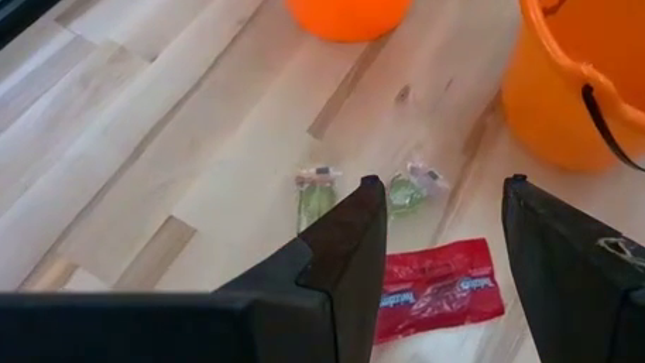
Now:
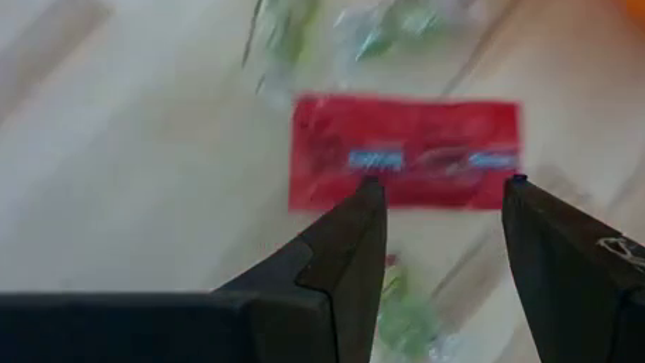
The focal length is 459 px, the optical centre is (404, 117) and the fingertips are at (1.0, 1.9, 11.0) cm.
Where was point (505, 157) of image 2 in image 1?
[484, 278]
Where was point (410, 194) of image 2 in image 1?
[423, 320]
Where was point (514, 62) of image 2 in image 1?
[473, 213]
